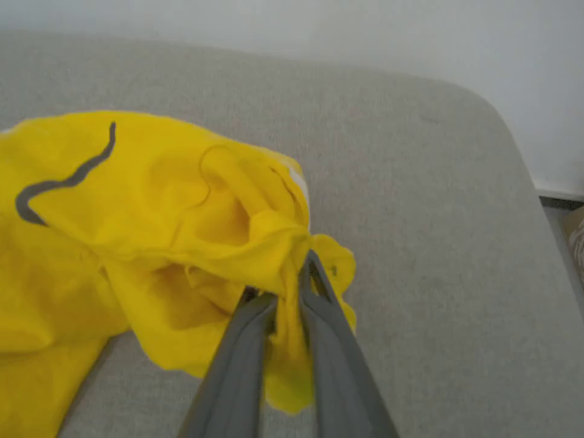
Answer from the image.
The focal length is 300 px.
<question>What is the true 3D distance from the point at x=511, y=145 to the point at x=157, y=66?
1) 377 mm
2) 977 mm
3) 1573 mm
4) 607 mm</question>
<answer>1</answer>
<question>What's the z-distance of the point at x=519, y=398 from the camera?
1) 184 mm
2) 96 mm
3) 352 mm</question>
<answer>1</answer>
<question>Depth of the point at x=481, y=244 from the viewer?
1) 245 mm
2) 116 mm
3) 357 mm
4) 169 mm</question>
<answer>1</answer>
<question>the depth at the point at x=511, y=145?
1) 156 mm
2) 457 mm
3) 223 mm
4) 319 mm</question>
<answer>4</answer>
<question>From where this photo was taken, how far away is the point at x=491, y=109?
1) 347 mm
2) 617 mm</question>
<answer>1</answer>
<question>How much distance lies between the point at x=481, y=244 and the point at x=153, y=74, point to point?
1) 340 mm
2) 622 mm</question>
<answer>1</answer>
